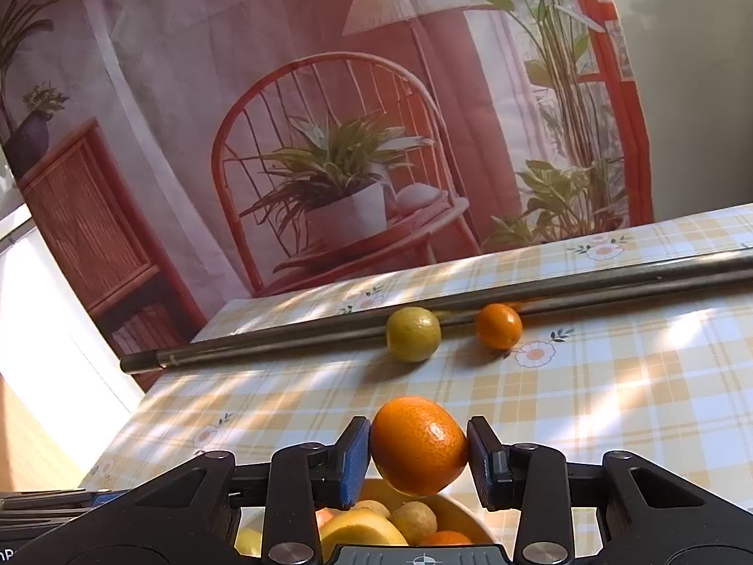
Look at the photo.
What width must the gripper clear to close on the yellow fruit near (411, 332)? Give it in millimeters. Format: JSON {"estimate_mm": 45}
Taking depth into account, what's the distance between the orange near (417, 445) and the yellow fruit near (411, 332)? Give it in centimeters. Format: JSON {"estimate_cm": 22.8}
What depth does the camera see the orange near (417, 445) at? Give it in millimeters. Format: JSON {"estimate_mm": 128}
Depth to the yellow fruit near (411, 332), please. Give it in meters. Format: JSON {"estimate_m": 0.353}
